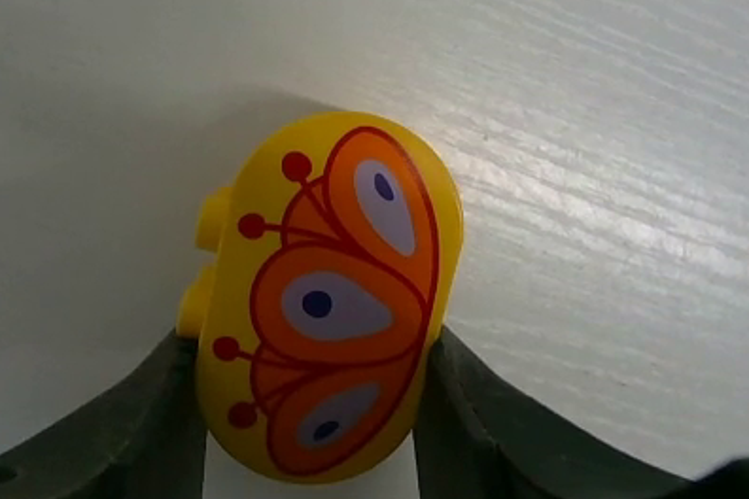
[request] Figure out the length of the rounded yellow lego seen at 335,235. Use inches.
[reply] ~2 inches
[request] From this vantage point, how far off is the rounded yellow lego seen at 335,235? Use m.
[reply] ~0.11 meters
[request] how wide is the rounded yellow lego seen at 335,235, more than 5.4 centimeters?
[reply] No
